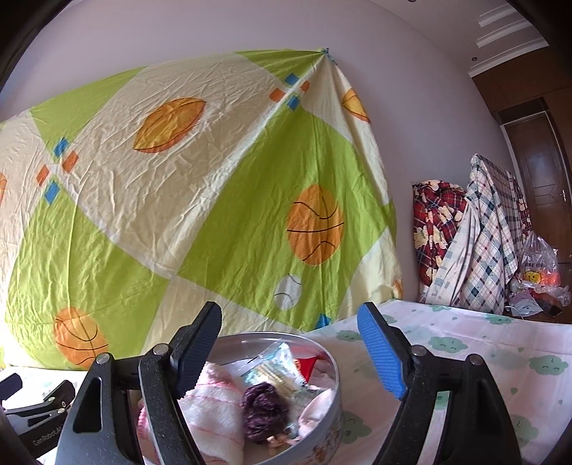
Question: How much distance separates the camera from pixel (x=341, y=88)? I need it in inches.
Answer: 19.8

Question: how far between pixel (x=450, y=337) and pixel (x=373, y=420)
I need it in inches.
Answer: 8.1

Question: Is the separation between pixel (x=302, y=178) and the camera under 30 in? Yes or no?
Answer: yes

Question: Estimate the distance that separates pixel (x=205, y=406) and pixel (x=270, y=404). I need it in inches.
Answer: 2.8

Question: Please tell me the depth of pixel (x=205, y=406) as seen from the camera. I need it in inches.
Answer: 6.5

